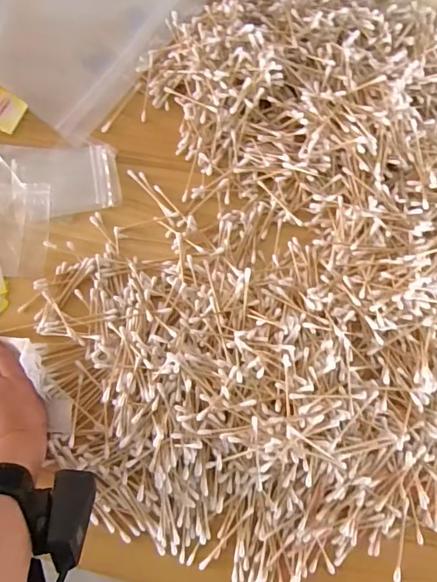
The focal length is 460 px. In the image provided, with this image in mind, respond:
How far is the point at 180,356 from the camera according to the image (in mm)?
427

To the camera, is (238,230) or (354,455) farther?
(238,230)

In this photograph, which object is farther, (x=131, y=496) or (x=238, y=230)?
(x=238, y=230)

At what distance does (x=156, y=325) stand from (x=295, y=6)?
1.241 ft

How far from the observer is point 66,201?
0.507 metres

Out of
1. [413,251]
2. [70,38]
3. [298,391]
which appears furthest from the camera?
[70,38]

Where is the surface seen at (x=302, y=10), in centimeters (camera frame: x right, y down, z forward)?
(9.3, -30.9, 50.3)

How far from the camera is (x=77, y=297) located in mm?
481

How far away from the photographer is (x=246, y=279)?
450mm

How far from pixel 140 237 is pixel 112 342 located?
12.0cm

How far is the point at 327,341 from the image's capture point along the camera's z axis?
17.20 inches

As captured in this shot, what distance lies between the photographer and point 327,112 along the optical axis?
0.476 meters

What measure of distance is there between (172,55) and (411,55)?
26.1cm

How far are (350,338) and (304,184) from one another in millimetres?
170

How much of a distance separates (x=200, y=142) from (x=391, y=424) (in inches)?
13.96

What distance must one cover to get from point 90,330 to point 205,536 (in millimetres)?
225

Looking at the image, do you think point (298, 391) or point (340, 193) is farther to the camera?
point (340, 193)

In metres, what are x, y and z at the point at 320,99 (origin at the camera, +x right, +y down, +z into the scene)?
(0.105, -0.199, 0.474)

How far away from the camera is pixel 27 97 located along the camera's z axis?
1.809 ft

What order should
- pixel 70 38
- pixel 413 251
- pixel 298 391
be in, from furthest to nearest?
pixel 70 38
pixel 413 251
pixel 298 391

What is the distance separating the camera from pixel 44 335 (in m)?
0.483

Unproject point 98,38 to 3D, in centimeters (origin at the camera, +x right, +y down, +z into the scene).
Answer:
(-14.9, -31.4, 57.3)

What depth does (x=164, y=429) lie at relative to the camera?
1.393ft
